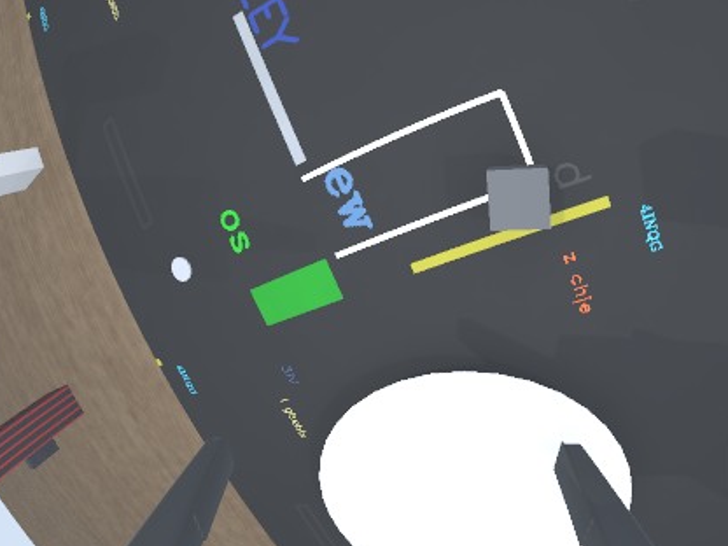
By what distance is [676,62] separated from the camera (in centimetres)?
19.3

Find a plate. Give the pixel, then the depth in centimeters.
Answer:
(464, 482), 30.7 centimeters

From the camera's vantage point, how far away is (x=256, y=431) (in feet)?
1.177

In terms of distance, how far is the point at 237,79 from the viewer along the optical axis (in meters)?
0.276

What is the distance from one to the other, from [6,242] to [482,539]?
2192 mm

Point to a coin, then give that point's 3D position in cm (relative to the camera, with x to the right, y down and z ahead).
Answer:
(181, 268), at (-13.8, -0.5, 33.0)

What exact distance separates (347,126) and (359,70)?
0.112ft

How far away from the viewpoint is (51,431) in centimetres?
159.8

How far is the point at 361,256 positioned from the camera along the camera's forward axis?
0.934ft

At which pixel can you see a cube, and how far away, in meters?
(518,198), 0.216 meters

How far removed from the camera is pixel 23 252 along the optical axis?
5.286ft

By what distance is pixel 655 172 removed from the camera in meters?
0.215

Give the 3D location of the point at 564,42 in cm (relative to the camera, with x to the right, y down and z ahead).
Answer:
(10.5, -12.7, 21.2)

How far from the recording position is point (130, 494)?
6.166 ft

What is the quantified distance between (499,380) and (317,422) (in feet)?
0.480

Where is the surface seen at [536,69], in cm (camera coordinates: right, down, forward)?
(9.1, -11.2, 22.1)
